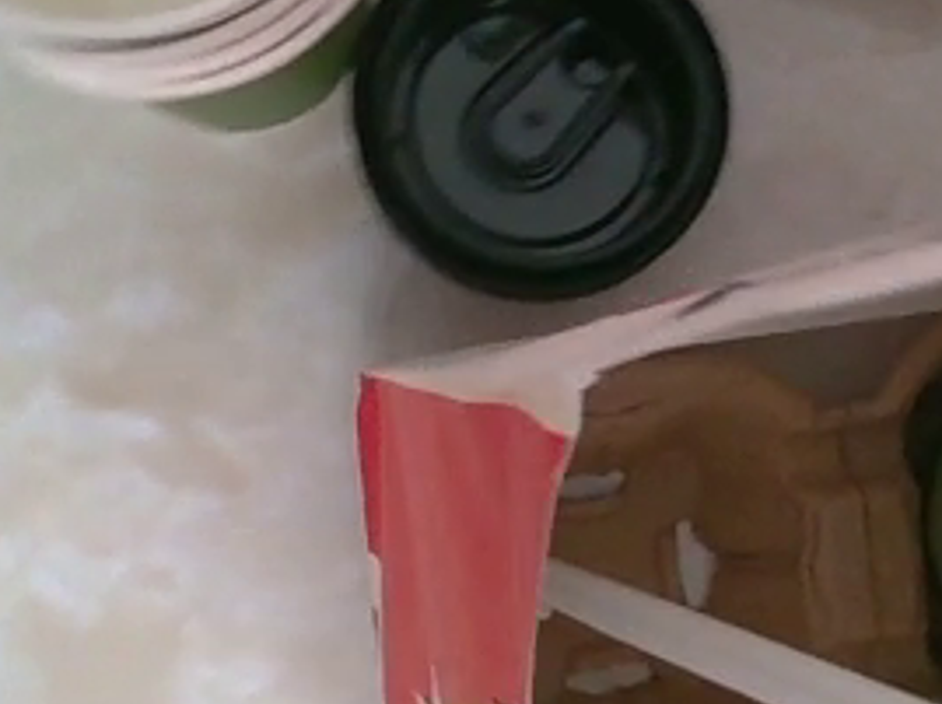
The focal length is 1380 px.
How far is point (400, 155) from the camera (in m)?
0.328
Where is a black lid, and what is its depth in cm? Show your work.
Pixel: (541, 99)
Endpoints: (355, 108), (726, 108)
Size in pixels = 726 - 355 = 371 px
Real size ≈ 8.8 cm
Distance = focal length × real size / size in pixels = 1380 × 8.8 / 371 = 32.7 cm
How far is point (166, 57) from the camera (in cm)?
22.2
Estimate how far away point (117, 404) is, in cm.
34.7
